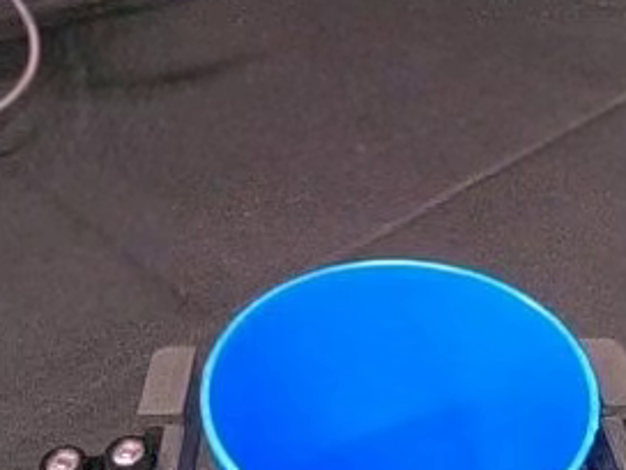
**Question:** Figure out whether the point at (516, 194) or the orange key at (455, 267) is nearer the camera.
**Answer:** No orange key visible

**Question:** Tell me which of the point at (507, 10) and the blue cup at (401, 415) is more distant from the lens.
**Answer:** The point at (507, 10)

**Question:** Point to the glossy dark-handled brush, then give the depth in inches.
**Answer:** Can't see any glossy dark-handled brush

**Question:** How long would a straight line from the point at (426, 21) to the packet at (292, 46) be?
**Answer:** Not in the image

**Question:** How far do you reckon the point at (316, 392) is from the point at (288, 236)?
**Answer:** Approx. 5.4 inches

